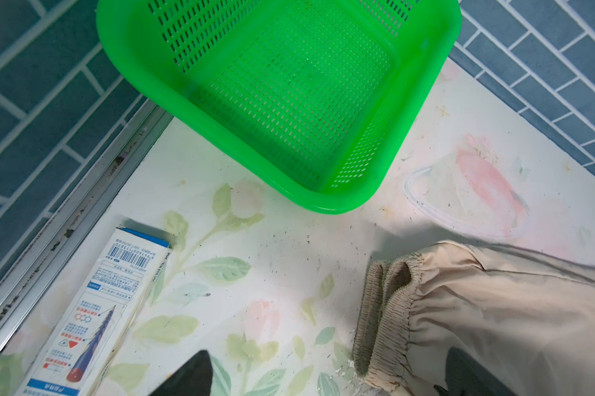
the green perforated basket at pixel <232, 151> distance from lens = 194 millimetres.
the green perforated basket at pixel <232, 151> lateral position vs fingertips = Left by 76 millimetres.
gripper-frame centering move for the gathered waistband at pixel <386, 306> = Right by 69 millimetres / down by 118 millimetres.
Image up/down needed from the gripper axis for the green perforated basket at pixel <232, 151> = Up.
